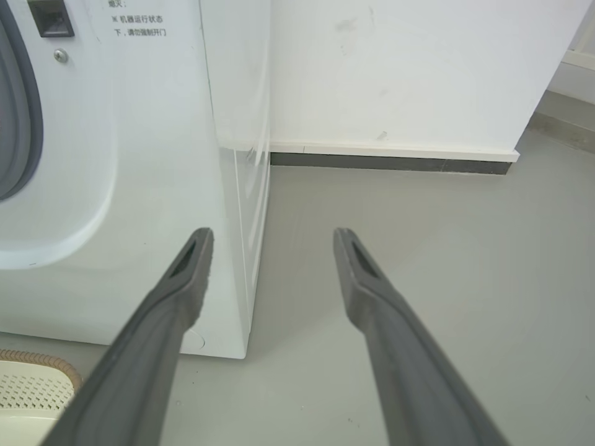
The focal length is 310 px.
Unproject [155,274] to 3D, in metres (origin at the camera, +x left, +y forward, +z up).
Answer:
(0.156, 0.321, -0.056)

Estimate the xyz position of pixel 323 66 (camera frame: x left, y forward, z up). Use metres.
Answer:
(-0.062, 0.747, 0.384)

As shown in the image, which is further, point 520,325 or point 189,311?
point 520,325

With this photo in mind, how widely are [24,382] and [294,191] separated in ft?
2.205

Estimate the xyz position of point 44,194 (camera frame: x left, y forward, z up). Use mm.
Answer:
(249, 273, 28)

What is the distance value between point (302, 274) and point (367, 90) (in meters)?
0.494

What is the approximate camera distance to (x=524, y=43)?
27.87 inches

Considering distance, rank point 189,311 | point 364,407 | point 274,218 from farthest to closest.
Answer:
1. point 274,218
2. point 364,407
3. point 189,311

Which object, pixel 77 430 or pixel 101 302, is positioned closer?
pixel 77 430

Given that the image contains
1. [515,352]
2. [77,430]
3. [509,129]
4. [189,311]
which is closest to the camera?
[77,430]

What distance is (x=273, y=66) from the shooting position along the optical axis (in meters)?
0.745

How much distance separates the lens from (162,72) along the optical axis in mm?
176

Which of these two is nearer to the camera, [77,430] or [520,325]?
[77,430]

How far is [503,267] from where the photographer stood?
26.82 inches

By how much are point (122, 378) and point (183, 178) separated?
194 mm

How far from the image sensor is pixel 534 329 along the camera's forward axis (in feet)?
1.895

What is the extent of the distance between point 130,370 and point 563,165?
1.281 meters

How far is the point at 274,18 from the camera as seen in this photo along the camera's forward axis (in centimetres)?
67.6

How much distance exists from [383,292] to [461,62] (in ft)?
2.768

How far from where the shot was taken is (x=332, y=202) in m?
0.817

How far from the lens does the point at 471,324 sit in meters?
0.578

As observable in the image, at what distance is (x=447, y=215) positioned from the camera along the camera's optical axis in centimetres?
79.6

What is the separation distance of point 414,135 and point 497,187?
275mm
